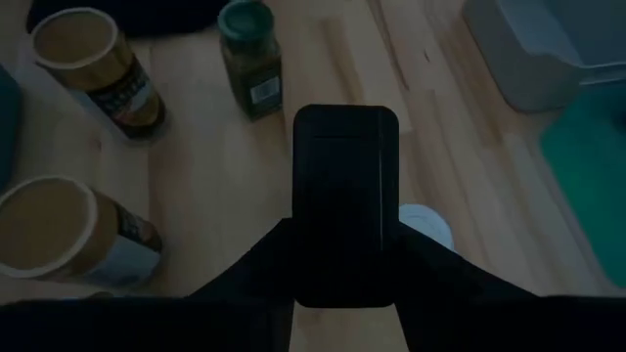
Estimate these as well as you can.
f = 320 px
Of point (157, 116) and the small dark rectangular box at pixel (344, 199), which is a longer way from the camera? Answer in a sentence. Ranking point (157, 116) and the small dark rectangular box at pixel (344, 199) by depth, the farther comes out as point (157, 116).
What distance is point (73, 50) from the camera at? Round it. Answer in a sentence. From where the picture was taken, point (73, 50) is about 24 centimeters away.
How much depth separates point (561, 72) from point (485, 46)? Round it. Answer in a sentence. Along the depth axis, point (485, 46) lies beyond point (561, 72) by 9 centimeters.
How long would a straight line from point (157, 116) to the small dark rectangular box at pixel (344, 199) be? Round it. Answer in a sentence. Going straight from point (157, 116) to the small dark rectangular box at pixel (344, 199) covers 27 centimeters.
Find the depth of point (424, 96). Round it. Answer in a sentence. The estimated depth of point (424, 96) from the camera is 36 centimeters.
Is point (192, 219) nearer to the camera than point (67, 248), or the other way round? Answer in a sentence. Measured from the camera, the closer of point (67, 248) and point (192, 219) is point (67, 248).
